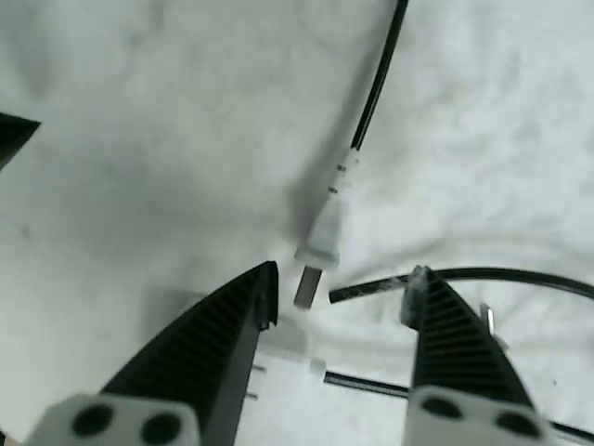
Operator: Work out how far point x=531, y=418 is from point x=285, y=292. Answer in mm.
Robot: about 98 mm
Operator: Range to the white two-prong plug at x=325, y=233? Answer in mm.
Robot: about 151 mm
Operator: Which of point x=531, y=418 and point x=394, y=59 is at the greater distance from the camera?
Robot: point x=394, y=59
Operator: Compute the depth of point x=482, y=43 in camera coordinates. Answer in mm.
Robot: about 132 mm
